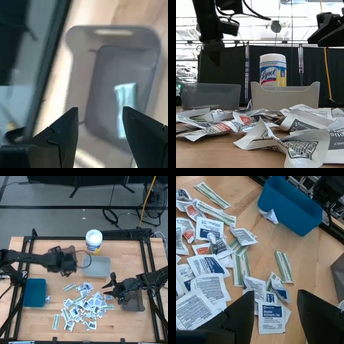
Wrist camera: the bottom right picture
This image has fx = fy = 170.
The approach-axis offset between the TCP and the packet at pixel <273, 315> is 5 in.
